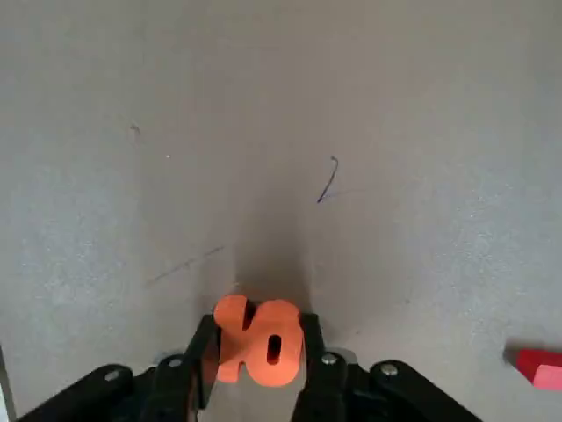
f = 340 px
What distance is the point at column 503, row 224 from the camera at, in metres? Return JSON.
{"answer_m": 0.15}

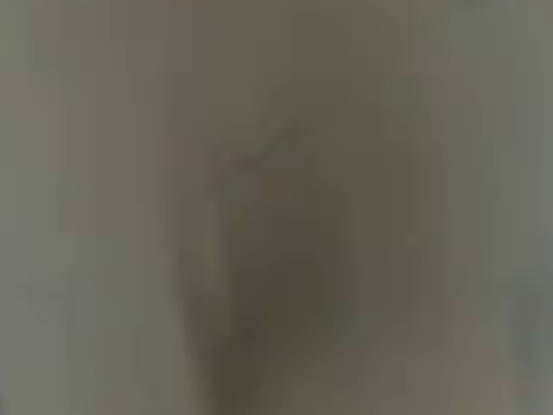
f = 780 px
What distance is the point at column 399, row 140 from the camera at, in metres? Return JSON.
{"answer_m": 0.20}

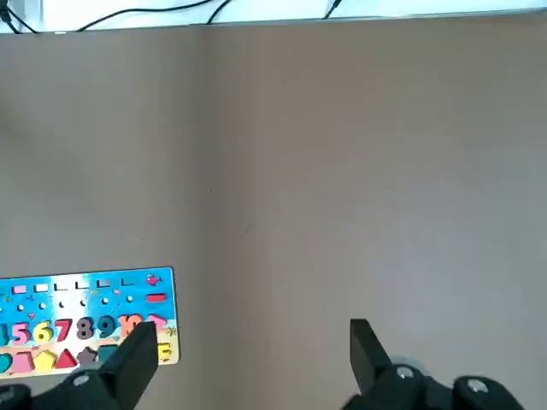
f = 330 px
What distance is the point at column 138, row 243 from the camera at, in metres? Return JSON.
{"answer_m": 0.61}

